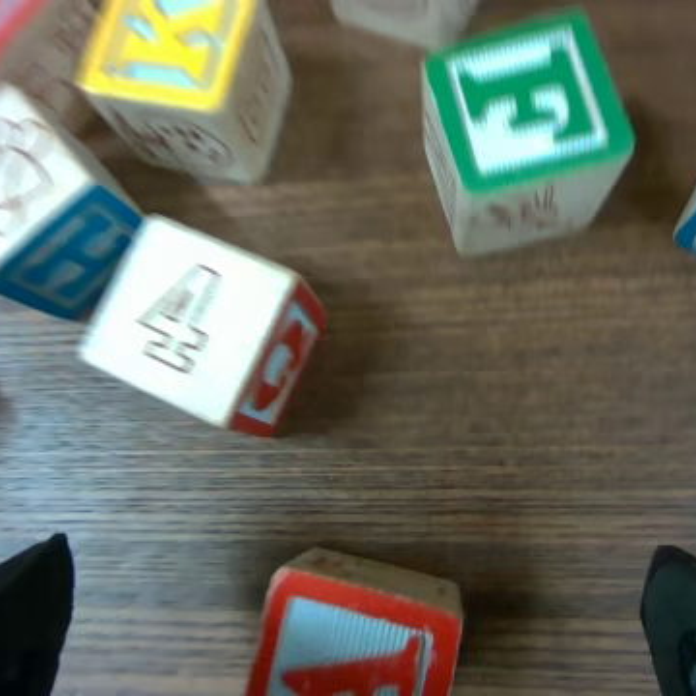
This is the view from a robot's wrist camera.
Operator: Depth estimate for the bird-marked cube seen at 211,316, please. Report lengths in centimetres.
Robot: Approx. 10.7 centimetres
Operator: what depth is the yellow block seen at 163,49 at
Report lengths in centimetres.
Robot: Approx. 12.1 centimetres
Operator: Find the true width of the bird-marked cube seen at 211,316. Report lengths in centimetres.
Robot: Approx. 3.9 centimetres
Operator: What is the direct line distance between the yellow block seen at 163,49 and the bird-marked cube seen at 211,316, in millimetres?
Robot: Approx. 56 millimetres
